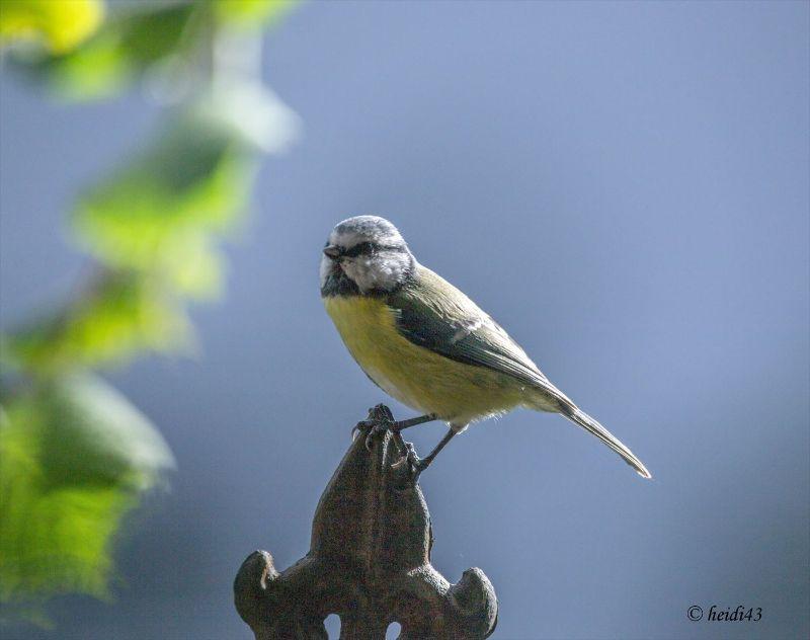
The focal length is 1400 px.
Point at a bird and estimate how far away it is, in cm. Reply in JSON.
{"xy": [432, 340], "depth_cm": 39.3}
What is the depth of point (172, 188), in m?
0.17
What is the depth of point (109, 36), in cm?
17.6
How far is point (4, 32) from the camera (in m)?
0.18
